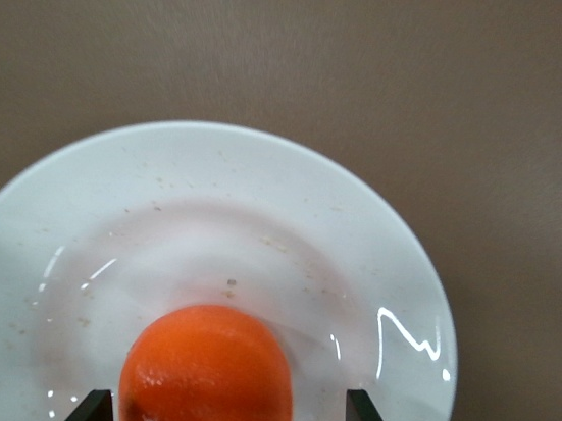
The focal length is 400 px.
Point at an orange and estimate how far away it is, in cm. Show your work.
Pixel: (206, 392)
Edges: (118, 397), (292, 397)
Size in pixels = 292 - 118 = 174 px
Physical size ~ 7.0 cm
Depth = focal length * physical size / size in pixels = 400 * 7.0 / 174 = 16.1 cm
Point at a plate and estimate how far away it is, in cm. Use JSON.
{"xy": [18, 265], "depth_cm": 17.2}
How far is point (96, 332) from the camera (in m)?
0.195
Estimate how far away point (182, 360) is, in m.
0.149
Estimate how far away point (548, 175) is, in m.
0.183
